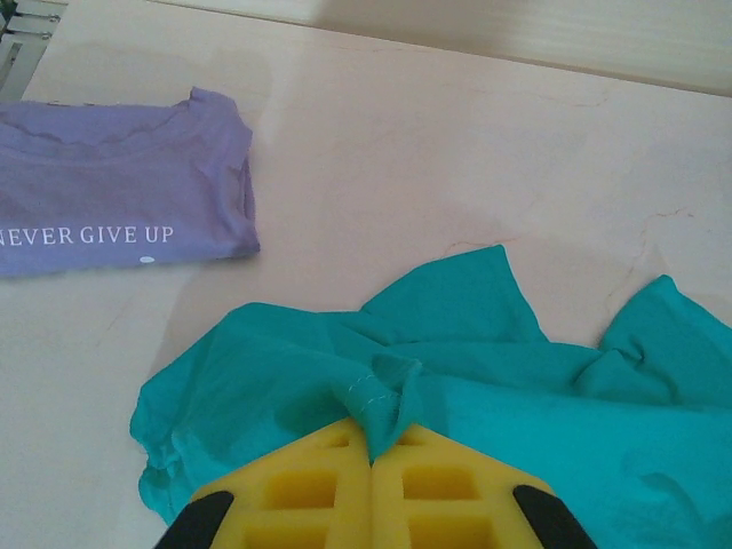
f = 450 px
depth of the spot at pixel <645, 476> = 32.5 cm
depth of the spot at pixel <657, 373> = 37.7 cm
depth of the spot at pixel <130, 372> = 31.4 cm
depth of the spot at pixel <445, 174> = 46.0 cm
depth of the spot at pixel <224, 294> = 35.4 cm
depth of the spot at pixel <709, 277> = 46.2 cm
